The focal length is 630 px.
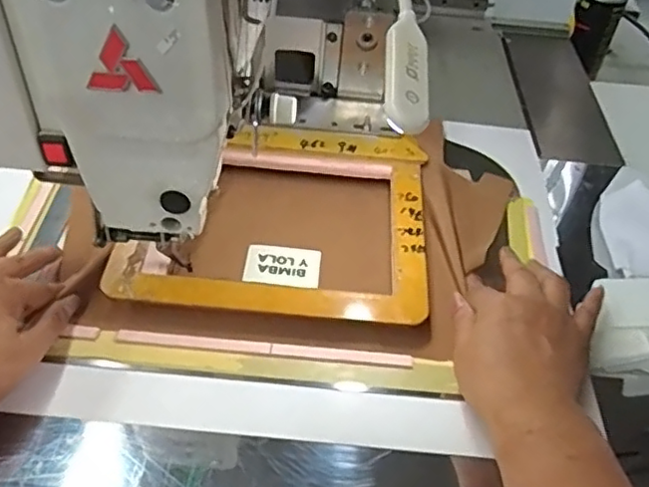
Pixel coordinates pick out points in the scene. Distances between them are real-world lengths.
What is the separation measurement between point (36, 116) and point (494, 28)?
0.66 m

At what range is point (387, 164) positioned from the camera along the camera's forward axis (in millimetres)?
560

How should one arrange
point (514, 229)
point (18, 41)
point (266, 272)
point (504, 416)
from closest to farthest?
point (18, 41), point (504, 416), point (266, 272), point (514, 229)

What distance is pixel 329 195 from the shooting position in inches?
21.89

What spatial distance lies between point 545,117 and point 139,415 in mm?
715

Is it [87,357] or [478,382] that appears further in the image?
[87,357]

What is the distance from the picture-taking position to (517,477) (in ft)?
1.10

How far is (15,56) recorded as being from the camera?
32.7 cm

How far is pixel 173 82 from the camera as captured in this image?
12.70 inches

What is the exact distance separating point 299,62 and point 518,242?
0.28 m

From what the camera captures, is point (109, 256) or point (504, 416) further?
point (109, 256)

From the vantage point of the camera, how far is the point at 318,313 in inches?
17.95

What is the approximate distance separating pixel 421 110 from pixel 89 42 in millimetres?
187

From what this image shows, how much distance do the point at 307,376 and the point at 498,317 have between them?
137mm

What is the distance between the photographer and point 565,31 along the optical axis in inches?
34.31

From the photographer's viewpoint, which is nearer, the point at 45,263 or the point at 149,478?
the point at 149,478

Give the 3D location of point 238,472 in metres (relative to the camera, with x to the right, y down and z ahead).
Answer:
(-0.053, 0.141, 0.383)

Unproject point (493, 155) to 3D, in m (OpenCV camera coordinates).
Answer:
(0.169, -0.087, 0.625)

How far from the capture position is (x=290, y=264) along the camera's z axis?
0.50 meters

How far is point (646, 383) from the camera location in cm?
47.7

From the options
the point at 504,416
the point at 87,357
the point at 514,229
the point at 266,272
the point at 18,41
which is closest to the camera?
the point at 18,41

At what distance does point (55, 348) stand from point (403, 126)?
0.906 ft

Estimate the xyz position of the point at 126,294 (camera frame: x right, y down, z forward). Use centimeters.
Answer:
(-14.3, 3.7, 44.8)
